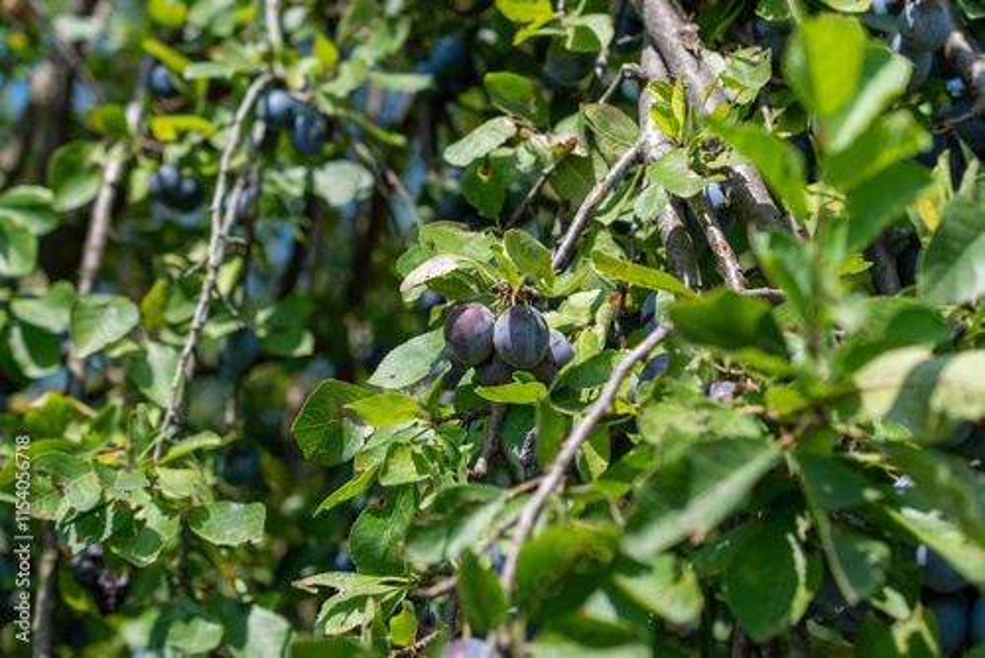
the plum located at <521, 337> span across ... 0.023 m
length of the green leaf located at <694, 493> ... 0.054 m
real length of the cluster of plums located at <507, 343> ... 0.055 m
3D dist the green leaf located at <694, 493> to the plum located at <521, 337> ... 0.139 m
